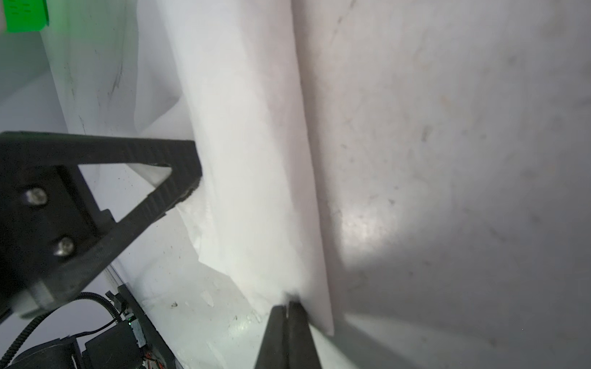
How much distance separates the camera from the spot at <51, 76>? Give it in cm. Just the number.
43.8
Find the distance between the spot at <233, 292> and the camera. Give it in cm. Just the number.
13.8
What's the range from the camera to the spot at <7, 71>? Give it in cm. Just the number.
39.6
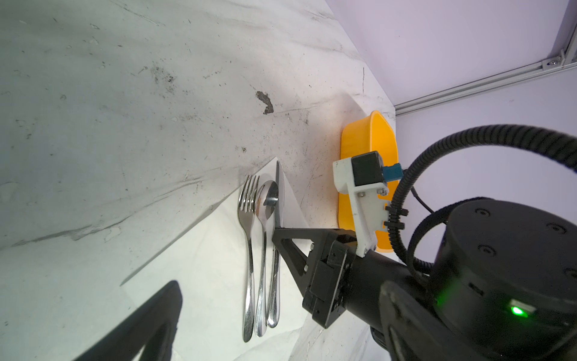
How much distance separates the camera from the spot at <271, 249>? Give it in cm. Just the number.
25.3
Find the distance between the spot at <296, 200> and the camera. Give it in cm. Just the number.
29.7
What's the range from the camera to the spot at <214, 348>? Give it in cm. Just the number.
19.2
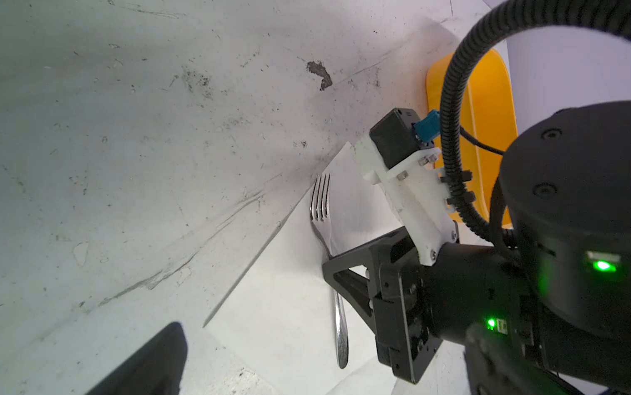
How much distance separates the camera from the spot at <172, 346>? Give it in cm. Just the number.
9.0
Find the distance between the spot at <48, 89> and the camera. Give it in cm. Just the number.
15.9
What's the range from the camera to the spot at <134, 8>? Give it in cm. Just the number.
18.4
